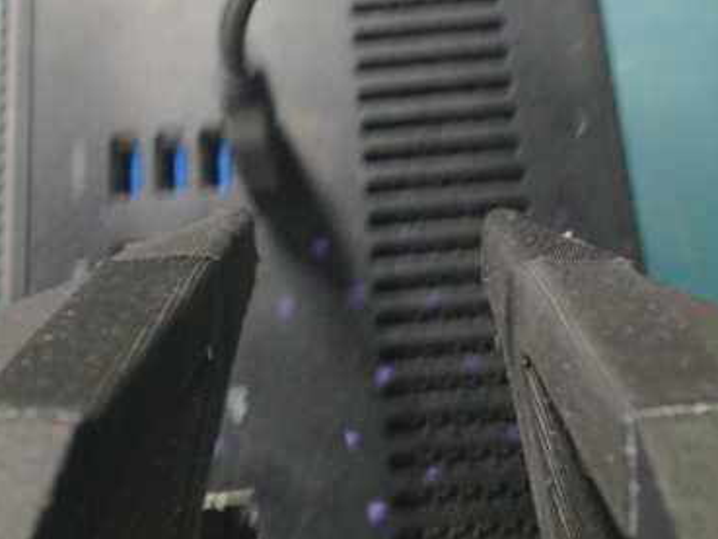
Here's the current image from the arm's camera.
camera to pixel column 370, row 88 distance pls
(Unit: cm) Format: JSON
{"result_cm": 23.6}
does the camera sit more than 16 centimeters from the black vented PC box located at column 434, row 26
Format: JSON
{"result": true}
Please tell me the depth of pixel column 462, row 63 as seen from the camera. (Unit: cm) Format: JSON
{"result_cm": 23.9}
